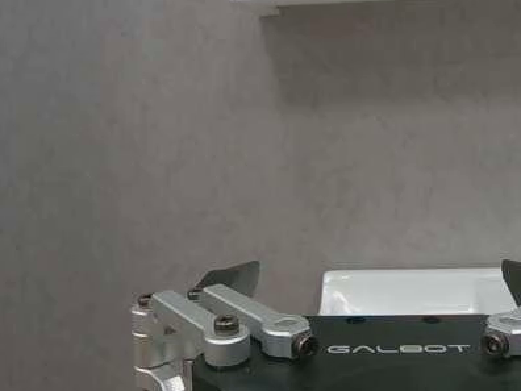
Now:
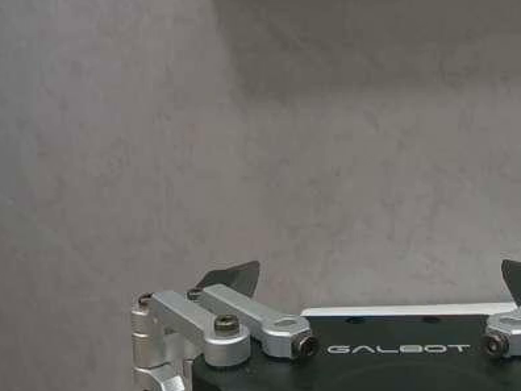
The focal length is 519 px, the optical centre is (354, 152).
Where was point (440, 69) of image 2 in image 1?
[431, 86]
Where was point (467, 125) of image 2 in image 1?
[450, 126]
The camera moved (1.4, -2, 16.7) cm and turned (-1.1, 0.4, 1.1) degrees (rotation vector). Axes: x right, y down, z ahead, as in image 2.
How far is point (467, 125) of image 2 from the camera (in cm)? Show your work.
Match in image 1: (450, 126)
Lens distortion: small
With the camera's turn undone = (450, 126) rotated by (1.1, -0.4, -1.1) degrees = (446, 114)
Parallax in x = 446 − 467 = -21 px
Pixels from centre = 446 − 354 = 92 px
Depth = (focal length × move right − pixels from centre × move ahead) ÷ parallax = (519 × 1.4 − 92 × 16.7) ÷ (-21) = (726.6 − 1536.4) ÷ (-21) = -809.8 ÷ (-21) = 38.6 cm
